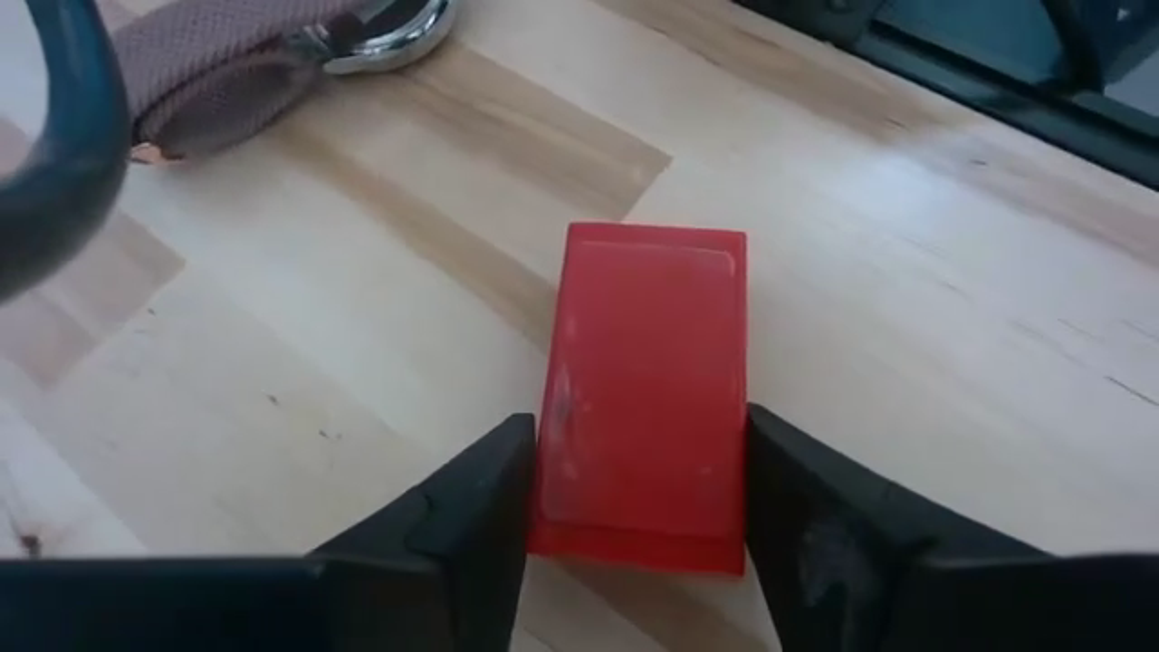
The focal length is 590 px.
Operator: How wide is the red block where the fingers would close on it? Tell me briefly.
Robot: Measured across, the red block comes to 3.3 cm.
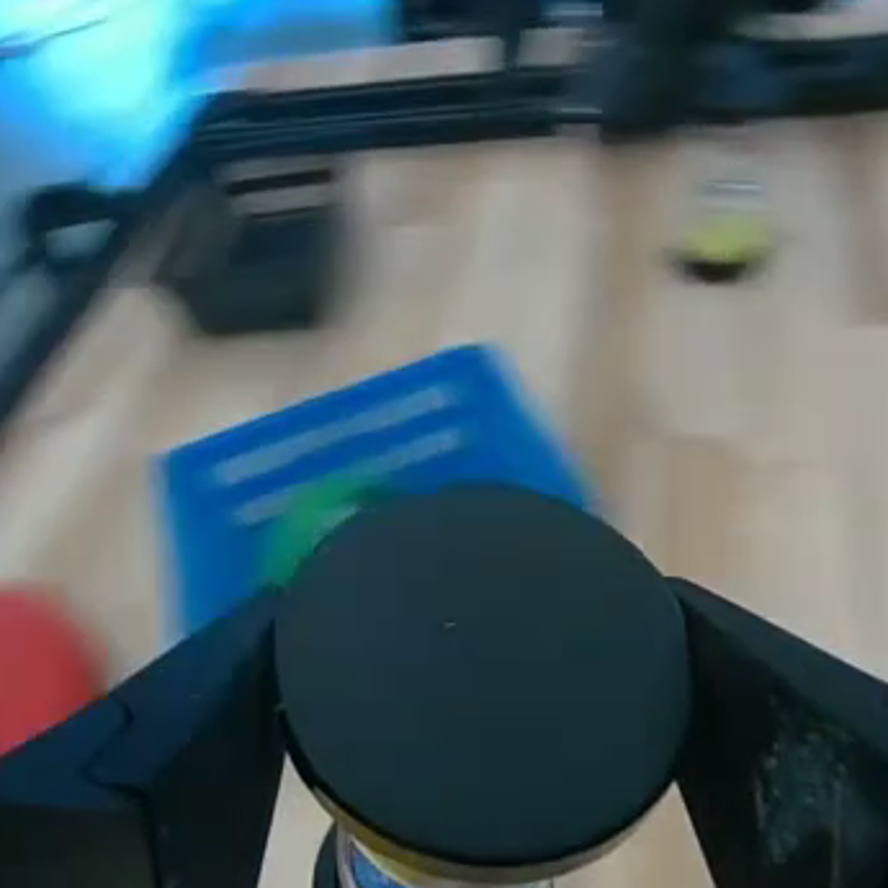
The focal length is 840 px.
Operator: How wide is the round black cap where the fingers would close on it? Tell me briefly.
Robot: Measured across, the round black cap comes to 4.2 cm.
